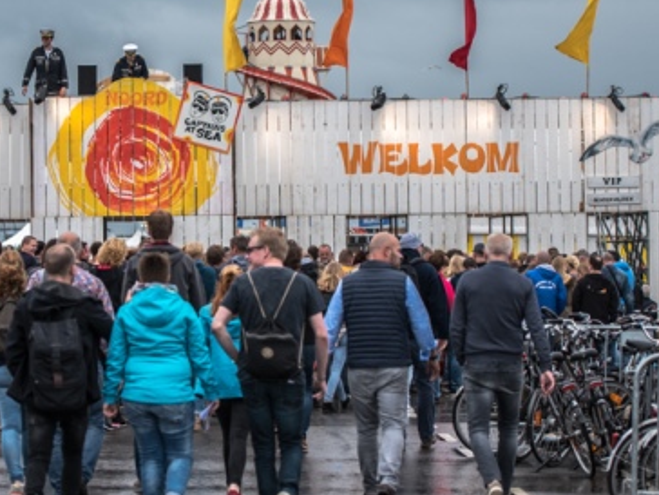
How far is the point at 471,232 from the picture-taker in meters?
44.0

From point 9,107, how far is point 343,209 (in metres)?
7.47

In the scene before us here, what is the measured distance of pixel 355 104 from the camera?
144 ft

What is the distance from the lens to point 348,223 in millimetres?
43863

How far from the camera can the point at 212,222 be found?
43242mm

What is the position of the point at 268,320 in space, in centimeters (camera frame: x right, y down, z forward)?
(-39, 46, 1305)

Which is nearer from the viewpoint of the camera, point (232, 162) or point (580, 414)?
point (580, 414)

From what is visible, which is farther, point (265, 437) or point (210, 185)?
point (210, 185)

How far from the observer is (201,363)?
42.8 feet

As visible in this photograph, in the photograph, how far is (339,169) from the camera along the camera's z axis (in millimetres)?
43730

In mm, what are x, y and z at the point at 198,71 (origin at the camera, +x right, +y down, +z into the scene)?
(-3304, -4426, 51053)

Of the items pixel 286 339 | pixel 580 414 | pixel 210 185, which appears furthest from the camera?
pixel 210 185

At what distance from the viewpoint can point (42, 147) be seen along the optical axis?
43.2 metres

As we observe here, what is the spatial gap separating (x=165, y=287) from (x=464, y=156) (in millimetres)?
31322

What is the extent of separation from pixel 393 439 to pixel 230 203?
28929 millimetres

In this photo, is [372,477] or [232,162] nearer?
[372,477]

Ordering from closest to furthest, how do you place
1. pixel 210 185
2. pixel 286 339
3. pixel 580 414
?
pixel 286 339
pixel 580 414
pixel 210 185

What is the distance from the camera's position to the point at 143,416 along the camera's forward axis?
13002 mm

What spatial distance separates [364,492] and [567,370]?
3330 millimetres

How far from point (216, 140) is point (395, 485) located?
18.8 meters

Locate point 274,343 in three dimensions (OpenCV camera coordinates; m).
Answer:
(-0.35, 0.61, 12.93)

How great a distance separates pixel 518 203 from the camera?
43792 millimetres

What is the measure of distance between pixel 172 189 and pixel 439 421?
20.3m
